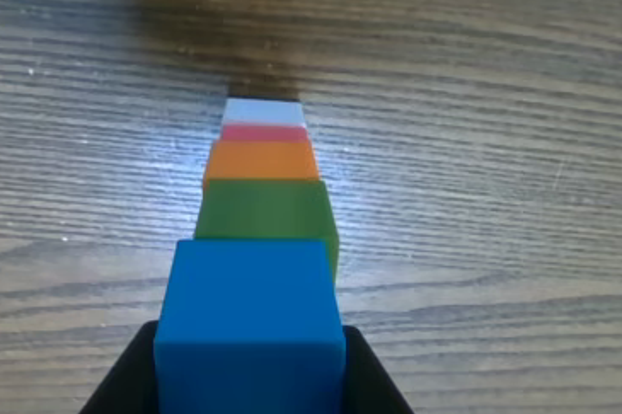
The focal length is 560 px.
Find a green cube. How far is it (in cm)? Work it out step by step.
Pixel: (253, 208)
Opposite edges: (205, 195), (336, 230)
Size in pixels = √((336 - 205)² + (230 - 195)²) = 136 px
Actual size ≈ 2.8 cm
Distance = focal length × actual size / size in pixels = 560 × 2.8 / 136 = 11.5 cm
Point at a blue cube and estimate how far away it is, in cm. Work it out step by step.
Pixel: (247, 350)
Opposite edges: (154, 356), (345, 356)
Size in pixels = 345 - 154 = 191 px
Actual size ≈ 2.7 cm
Distance = focal length × actual size / size in pixels = 560 × 2.7 / 191 = 7.9 cm
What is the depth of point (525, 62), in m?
0.187
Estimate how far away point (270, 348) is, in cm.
7.8
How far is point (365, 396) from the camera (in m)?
0.074
